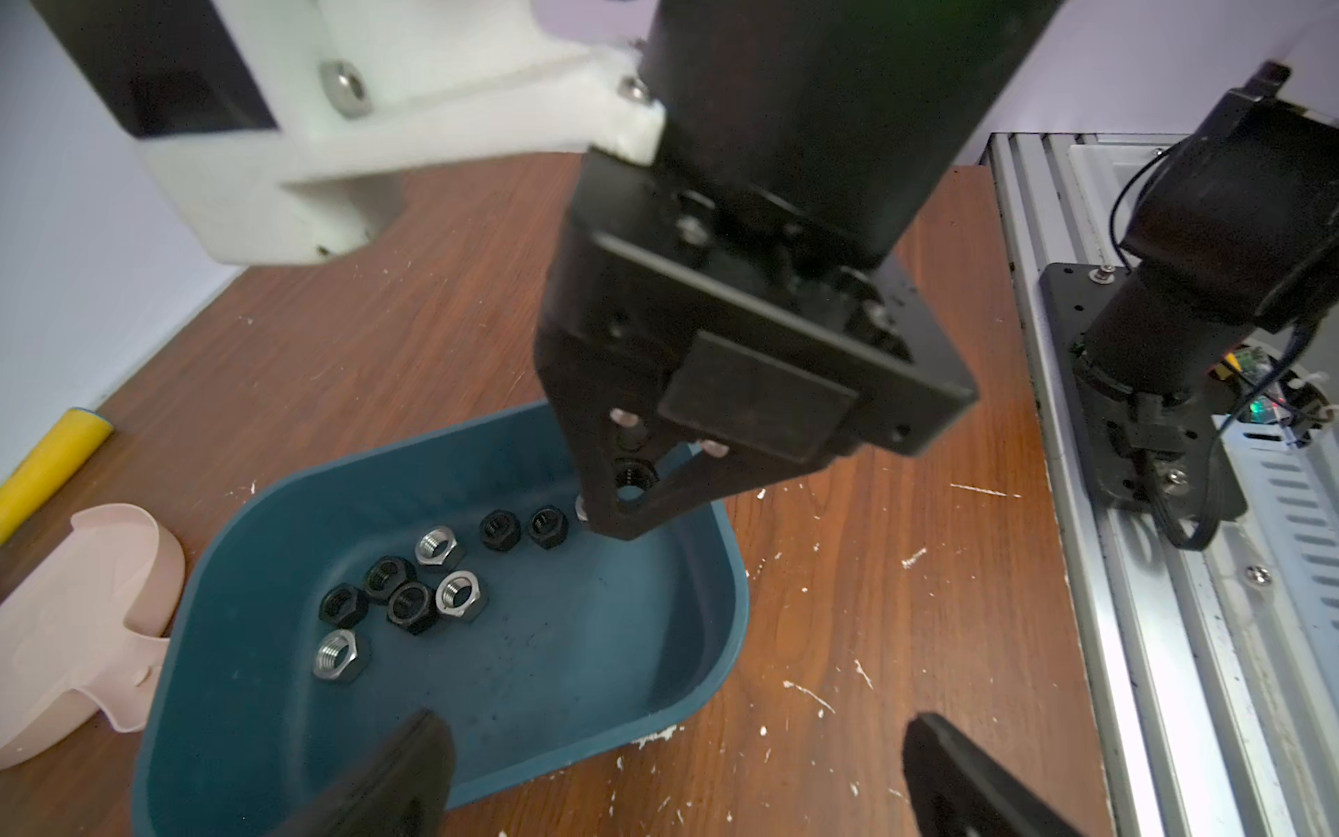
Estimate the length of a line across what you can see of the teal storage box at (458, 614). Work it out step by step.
True span ≈ 25.3 cm
Edge pixels: (154, 705), (732, 534)
Apparent span = √((732 − 154)² + (705 − 534)²) = 603 px
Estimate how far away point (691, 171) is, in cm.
7.4
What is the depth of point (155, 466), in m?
0.349
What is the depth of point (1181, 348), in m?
0.261
